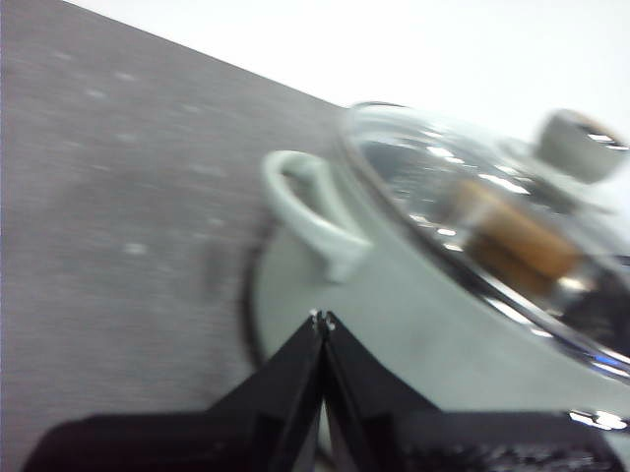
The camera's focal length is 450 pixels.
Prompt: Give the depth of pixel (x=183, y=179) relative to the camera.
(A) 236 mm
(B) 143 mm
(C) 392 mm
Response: (C)

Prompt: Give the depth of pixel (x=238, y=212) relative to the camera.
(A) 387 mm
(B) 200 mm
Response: (A)

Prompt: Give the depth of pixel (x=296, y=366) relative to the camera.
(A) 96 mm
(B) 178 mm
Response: (A)

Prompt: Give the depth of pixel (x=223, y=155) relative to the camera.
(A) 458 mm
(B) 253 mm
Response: (A)

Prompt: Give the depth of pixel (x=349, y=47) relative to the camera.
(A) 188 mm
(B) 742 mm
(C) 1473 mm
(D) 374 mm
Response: (B)

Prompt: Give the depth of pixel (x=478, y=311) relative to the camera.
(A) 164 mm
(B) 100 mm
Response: (A)

